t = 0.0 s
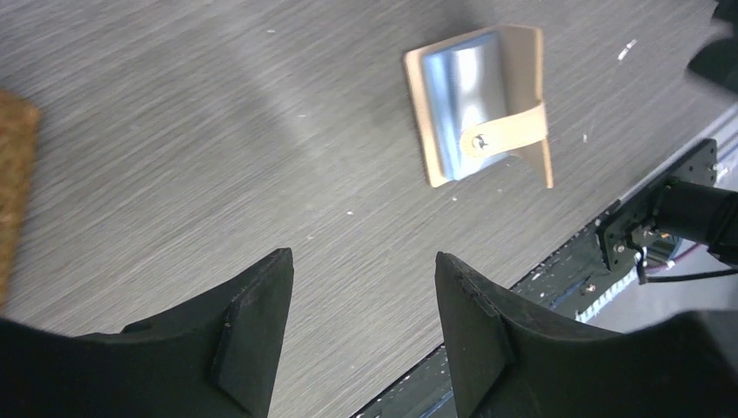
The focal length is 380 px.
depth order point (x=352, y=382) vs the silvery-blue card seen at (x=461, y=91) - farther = Point (x=352, y=382)
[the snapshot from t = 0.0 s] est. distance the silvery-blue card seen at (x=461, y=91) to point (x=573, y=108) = 14.4 cm
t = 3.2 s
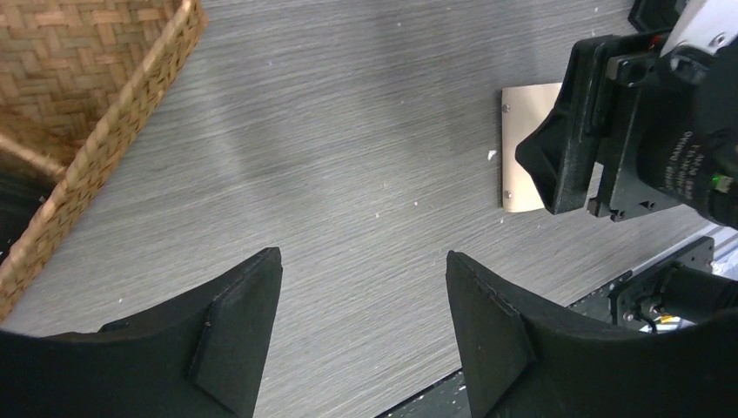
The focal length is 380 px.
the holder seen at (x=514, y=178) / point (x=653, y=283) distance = 28.6 cm
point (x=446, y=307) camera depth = 33.4 cm
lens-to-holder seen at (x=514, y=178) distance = 32.1 cm
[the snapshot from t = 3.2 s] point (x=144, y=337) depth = 6.3 cm
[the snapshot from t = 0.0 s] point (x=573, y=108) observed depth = 34.9 cm
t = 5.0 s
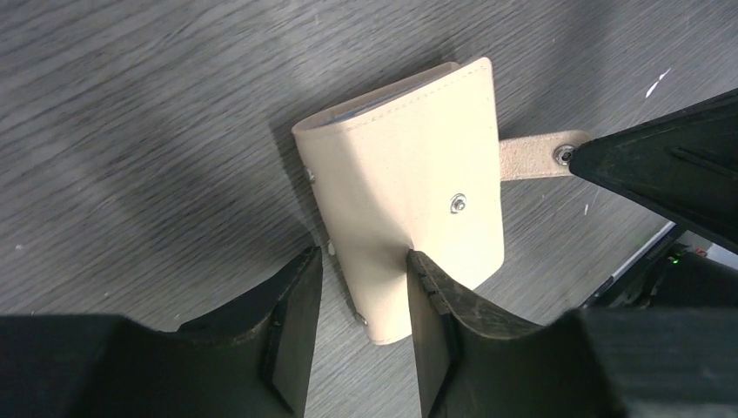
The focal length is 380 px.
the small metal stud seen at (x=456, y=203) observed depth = 15.1 cm
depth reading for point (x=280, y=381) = 8.1 cm
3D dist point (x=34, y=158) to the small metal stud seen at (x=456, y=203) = 13.4 cm
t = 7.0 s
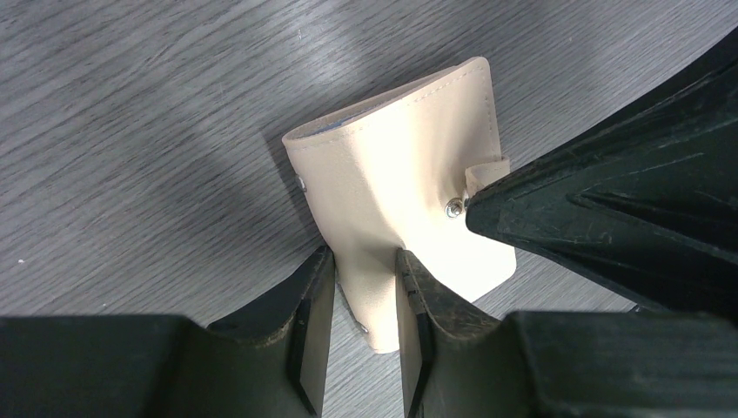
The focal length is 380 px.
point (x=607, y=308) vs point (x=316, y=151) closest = Point (x=316, y=151)
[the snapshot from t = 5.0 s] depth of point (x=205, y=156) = 11.7 cm
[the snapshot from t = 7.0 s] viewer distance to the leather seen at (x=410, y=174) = 13.1 cm
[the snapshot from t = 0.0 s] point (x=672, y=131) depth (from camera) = 42.4 cm
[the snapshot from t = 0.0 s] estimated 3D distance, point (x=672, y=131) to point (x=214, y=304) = 52.1 cm
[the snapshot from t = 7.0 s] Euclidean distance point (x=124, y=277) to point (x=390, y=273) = 9.2 cm
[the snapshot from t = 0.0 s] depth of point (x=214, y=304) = 8.9 cm
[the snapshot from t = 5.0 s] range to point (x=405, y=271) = 15.2 cm
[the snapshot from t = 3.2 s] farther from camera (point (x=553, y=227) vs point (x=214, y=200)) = Point (x=553, y=227)
